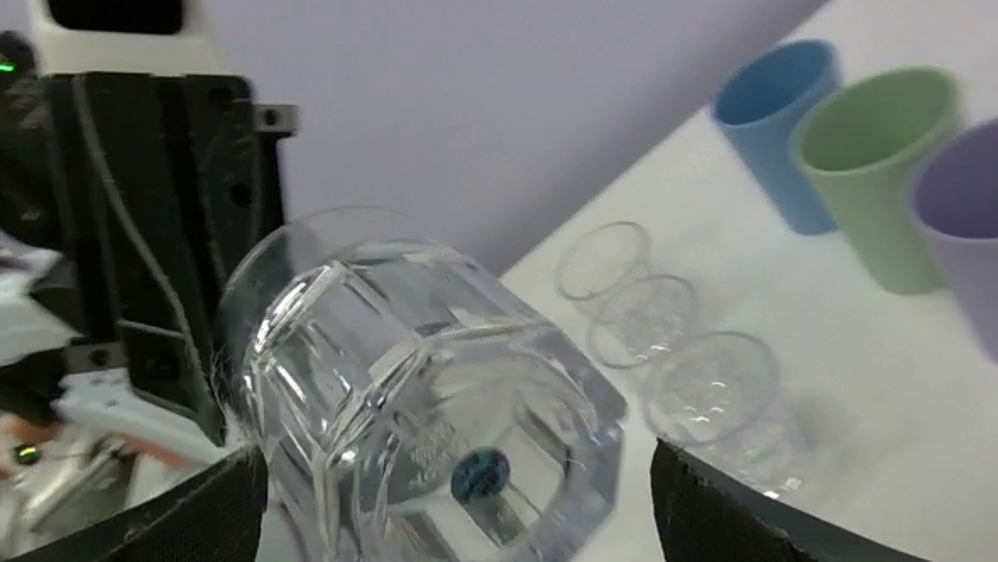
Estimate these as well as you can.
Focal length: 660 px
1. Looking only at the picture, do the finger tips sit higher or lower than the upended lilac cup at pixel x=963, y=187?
lower
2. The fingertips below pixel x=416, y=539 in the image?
no
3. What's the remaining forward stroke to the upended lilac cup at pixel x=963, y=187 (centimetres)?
22.0 cm
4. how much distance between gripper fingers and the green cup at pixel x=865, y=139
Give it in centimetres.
42.0 cm
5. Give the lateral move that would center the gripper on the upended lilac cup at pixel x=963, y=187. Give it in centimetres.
right 27.1 cm
